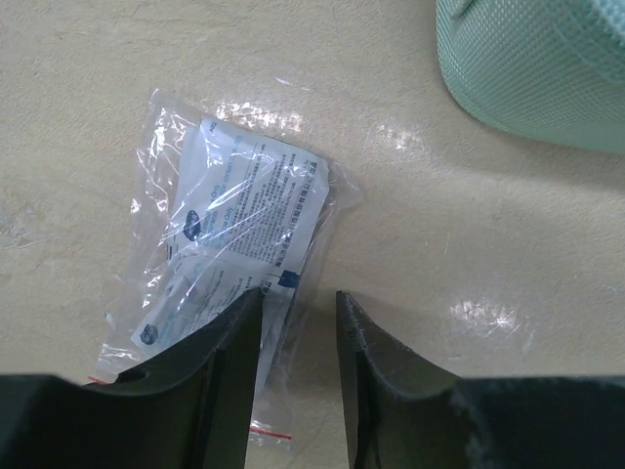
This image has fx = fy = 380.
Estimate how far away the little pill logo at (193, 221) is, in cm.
14.4
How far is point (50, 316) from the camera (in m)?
0.17
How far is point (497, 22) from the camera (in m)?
0.09
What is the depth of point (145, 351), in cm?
15.9
